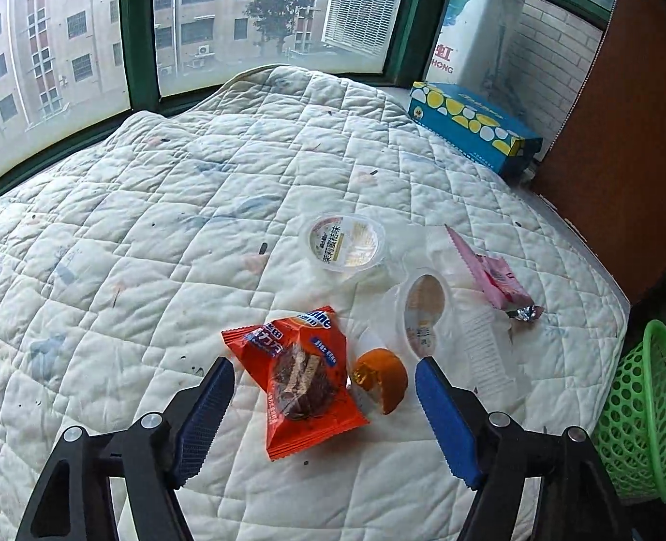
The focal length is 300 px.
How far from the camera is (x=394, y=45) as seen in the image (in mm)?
593

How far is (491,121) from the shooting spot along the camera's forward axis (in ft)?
1.273

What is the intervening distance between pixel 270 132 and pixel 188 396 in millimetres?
396

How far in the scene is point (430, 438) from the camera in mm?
178

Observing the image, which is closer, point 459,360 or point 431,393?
point 431,393

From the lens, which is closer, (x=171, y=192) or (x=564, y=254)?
(x=171, y=192)

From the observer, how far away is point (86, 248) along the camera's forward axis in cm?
22.5

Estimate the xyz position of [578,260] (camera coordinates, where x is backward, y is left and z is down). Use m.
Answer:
(-0.332, -0.366, -0.021)

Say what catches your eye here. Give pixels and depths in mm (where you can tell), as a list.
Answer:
- orange snack packet (302, 381): 163 mm
- blue tissue box (474, 130): 406 mm
- pink wrapper (493, 275)

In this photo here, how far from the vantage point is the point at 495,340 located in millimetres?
181

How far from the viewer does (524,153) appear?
1.324 ft

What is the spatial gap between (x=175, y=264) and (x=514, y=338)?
0.316 m

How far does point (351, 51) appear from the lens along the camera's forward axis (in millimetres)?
578

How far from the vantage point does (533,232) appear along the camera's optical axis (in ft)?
1.129

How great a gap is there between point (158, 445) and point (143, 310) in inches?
6.98

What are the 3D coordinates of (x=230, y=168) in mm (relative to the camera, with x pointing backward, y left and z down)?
(-326, 120, -123)

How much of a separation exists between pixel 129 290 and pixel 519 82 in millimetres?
1302

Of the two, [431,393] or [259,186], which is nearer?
[431,393]
